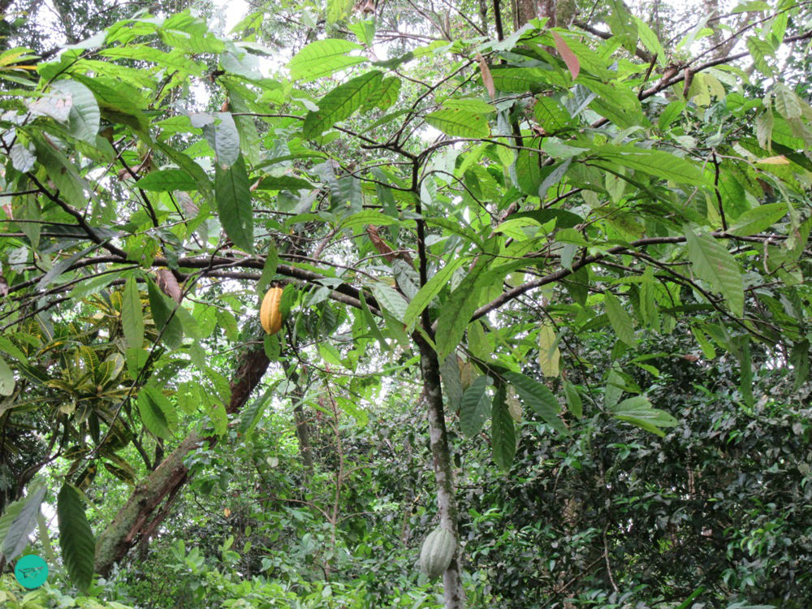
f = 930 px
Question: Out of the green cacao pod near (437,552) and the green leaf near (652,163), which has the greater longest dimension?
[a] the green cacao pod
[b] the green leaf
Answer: [b]

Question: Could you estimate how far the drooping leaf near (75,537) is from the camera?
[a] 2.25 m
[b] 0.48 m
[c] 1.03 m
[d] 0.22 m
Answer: [a]

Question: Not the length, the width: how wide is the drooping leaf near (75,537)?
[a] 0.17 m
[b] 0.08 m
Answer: [b]

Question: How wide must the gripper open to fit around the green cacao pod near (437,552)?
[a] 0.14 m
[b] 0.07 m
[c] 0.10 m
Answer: [c]

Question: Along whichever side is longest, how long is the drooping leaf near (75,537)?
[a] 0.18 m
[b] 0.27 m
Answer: [b]

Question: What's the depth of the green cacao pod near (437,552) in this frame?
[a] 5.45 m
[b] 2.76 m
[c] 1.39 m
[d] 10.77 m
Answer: [b]

